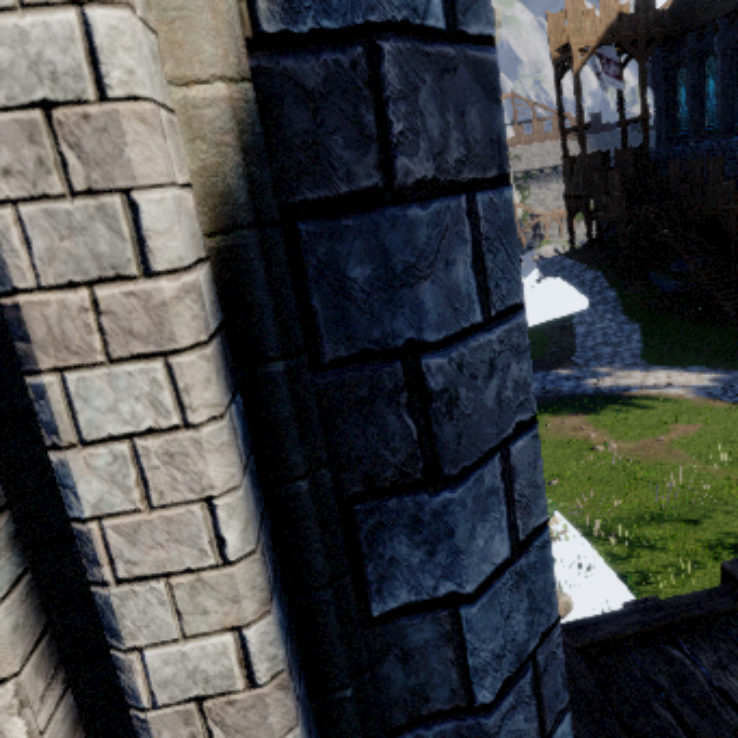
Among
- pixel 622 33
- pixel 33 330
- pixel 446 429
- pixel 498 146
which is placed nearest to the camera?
pixel 33 330

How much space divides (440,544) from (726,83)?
41.4 m

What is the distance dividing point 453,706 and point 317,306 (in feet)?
2.71

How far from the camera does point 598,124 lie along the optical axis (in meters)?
71.5

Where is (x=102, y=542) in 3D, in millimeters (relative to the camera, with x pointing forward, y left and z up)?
(900, 329, -219)

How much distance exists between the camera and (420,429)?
119 centimetres

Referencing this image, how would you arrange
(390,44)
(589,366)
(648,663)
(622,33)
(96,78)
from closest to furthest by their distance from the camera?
(96,78)
(390,44)
(648,663)
(589,366)
(622,33)

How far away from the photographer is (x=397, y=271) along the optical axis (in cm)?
113

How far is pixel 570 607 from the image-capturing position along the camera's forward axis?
40.4ft

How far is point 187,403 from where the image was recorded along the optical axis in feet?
2.85

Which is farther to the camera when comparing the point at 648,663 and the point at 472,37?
the point at 648,663

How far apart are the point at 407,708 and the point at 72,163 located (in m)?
1.10

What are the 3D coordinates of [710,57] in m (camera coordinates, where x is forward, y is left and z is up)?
(36.21, -18.60, 16.82)

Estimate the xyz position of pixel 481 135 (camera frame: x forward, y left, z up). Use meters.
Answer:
(1.24, -0.21, 0.42)

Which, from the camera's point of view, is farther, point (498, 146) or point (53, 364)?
point (498, 146)

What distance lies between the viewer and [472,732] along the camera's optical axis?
1345mm

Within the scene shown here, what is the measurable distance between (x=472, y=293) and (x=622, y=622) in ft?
7.35

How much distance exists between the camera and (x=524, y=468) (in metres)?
1.40

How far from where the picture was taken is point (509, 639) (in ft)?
4.52

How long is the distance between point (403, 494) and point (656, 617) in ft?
7.17

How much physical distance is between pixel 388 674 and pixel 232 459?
63 centimetres

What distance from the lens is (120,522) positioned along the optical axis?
2.94 ft

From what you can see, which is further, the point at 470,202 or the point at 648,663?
the point at 648,663
